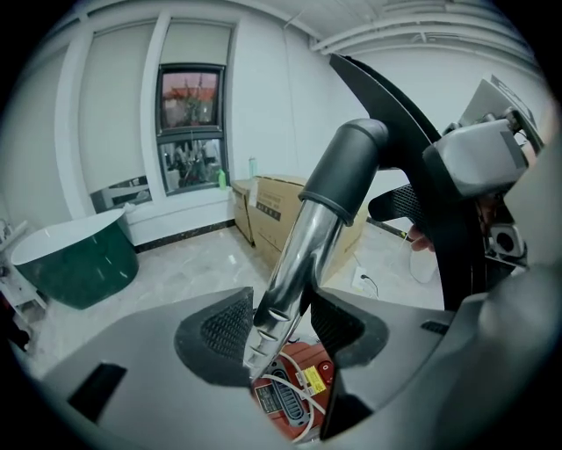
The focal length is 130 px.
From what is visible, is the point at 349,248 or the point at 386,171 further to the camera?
the point at 386,171

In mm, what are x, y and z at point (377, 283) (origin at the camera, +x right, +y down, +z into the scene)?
(716, 464, 843)

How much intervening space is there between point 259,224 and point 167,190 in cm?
125.9

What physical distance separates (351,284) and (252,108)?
1.851 meters

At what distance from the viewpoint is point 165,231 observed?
42.96 inches

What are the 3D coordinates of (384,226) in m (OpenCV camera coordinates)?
(1.402, 0.047, 1.596)

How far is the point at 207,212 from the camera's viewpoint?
130.5 cm

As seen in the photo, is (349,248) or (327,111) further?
(327,111)

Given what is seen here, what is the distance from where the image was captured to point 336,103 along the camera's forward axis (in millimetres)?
1543

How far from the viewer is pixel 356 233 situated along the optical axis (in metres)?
0.923

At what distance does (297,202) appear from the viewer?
555mm

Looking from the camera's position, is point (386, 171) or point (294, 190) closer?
point (294, 190)

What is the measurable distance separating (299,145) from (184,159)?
1.409 meters

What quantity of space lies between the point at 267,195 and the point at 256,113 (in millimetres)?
1116

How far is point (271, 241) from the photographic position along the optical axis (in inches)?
30.94

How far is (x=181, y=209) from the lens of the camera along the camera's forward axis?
44.34 inches

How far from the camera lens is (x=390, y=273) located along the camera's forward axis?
0.916m

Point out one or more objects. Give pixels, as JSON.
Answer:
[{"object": "dark grey cuff", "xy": [347, 171]}, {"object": "chrome vacuum wand", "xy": [294, 256]}]
